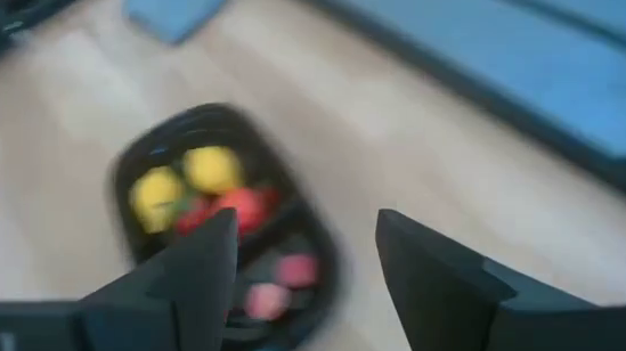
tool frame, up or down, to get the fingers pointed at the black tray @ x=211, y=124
down
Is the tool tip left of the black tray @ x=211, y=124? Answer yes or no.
no
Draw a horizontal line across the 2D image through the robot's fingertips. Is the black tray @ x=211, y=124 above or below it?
above
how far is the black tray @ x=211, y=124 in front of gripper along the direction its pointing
about 28 cm
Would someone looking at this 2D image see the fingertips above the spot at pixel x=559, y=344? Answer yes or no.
yes
